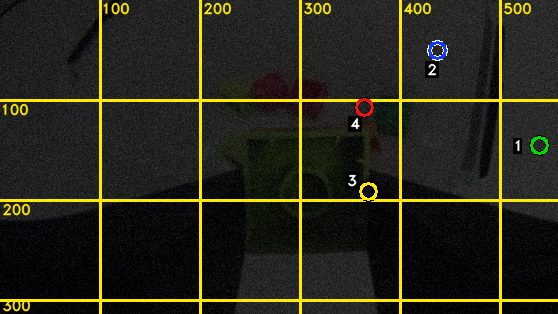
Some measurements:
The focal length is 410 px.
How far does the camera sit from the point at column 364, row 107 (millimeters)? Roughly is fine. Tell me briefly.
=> Its depth is about 389 mm.
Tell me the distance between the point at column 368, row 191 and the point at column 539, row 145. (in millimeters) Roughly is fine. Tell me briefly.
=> Close to 311 mm.
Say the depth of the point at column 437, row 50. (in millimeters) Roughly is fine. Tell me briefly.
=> Close to 285 mm.
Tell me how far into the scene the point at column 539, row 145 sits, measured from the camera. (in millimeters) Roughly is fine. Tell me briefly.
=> Close to 321 mm.
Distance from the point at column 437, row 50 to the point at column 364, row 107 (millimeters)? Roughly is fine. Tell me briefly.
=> It comes to 115 mm.
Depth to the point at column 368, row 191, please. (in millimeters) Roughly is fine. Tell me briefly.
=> The point at column 368, row 191 sits about 99 mm away.
